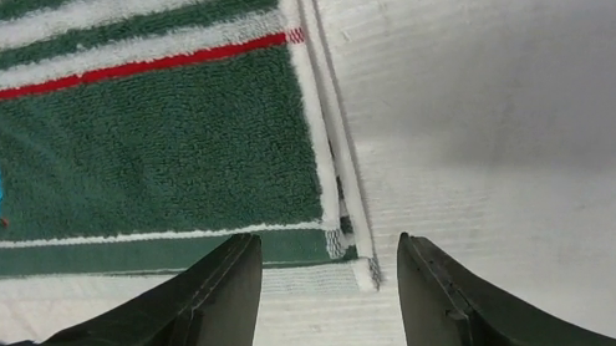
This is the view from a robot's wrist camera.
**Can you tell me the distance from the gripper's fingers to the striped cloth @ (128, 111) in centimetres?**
About 10cm.

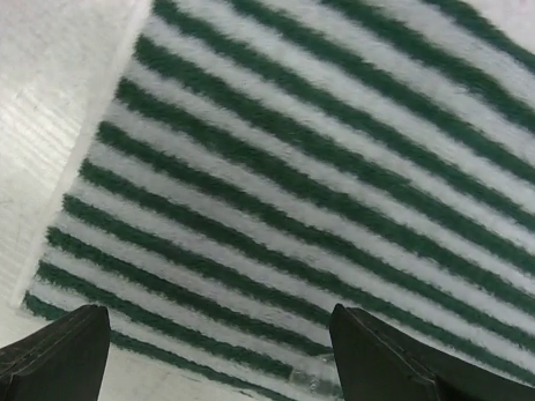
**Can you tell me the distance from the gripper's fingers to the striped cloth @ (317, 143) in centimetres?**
About 9cm.

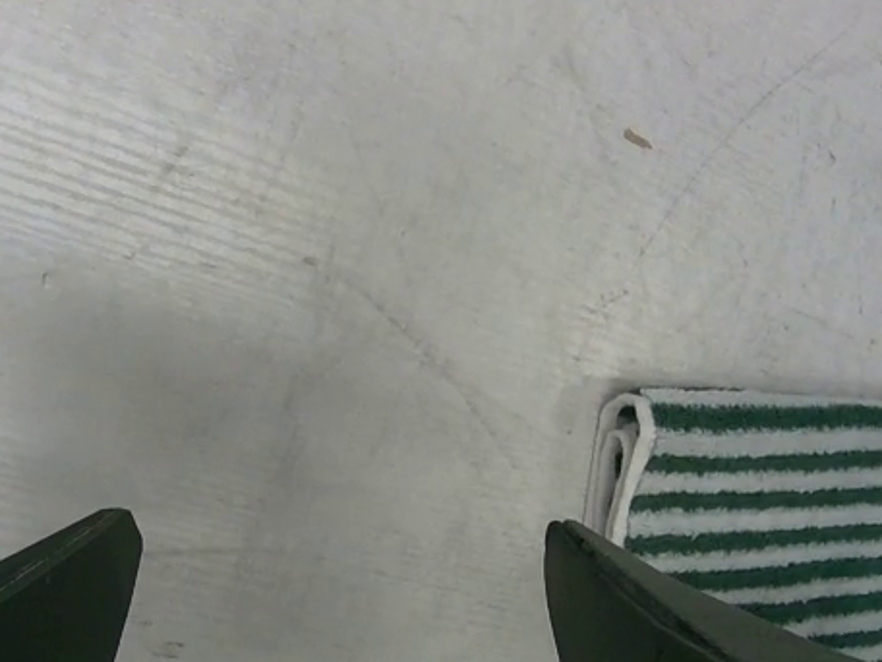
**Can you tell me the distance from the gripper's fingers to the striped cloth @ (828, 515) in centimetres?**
About 26cm.

